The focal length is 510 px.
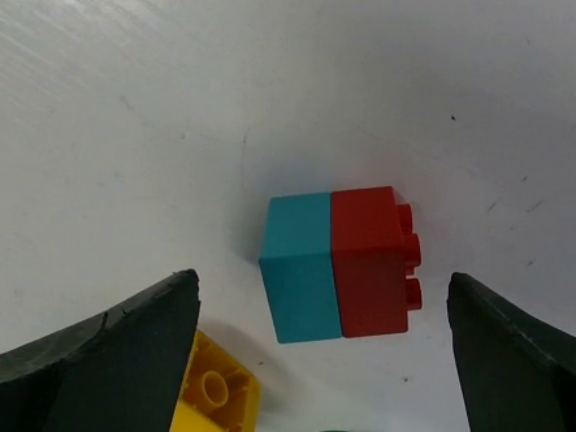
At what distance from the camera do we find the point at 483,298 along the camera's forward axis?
4.52 inches

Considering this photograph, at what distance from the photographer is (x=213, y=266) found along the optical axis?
17.6cm

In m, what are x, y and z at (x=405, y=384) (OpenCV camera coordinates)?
(0.048, 0.069, 0.203)

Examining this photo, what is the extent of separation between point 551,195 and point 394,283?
61 millimetres

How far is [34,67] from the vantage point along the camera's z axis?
143 millimetres

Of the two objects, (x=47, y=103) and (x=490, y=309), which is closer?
(x=490, y=309)

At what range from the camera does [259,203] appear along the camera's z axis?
0.529 ft

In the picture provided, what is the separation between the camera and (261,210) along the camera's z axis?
162mm

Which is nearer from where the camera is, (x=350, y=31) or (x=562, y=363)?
(x=562, y=363)

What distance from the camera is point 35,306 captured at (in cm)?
19.2

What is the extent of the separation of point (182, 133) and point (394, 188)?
64 millimetres

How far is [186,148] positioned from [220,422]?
0.325 feet

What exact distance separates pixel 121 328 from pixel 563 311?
0.152m

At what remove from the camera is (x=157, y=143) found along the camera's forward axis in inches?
6.00

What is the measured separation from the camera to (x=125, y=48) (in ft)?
0.452

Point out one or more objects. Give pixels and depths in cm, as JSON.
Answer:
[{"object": "red-and-blue joined lego", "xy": [340, 263], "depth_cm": 13.3}]

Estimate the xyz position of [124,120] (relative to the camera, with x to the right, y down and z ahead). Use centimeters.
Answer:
(-4.6, -2.7, 14.9)

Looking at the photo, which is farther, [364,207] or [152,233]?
[152,233]
